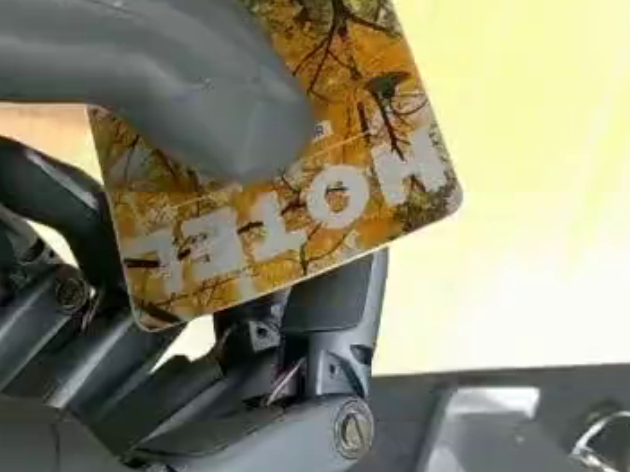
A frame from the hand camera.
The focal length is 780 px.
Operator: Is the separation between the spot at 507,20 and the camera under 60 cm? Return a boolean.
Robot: True
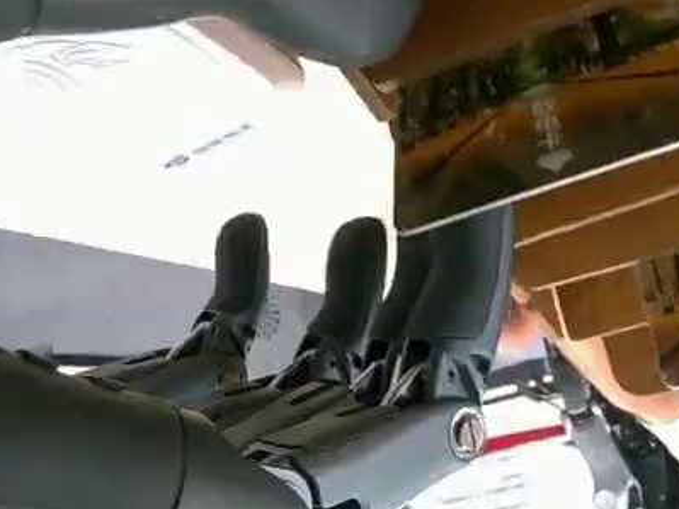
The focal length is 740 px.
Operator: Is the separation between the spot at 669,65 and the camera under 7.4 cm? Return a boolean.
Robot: False
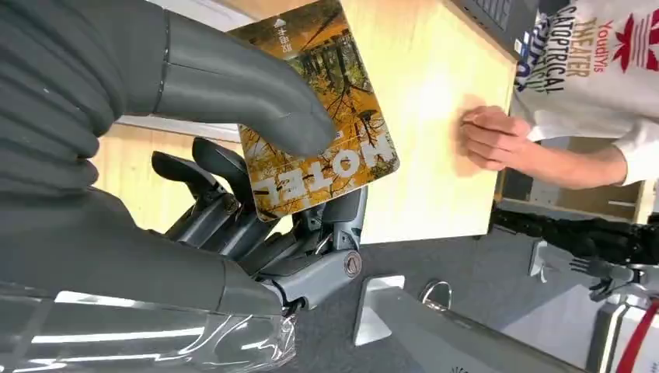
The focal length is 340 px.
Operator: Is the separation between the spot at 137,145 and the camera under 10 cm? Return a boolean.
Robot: False
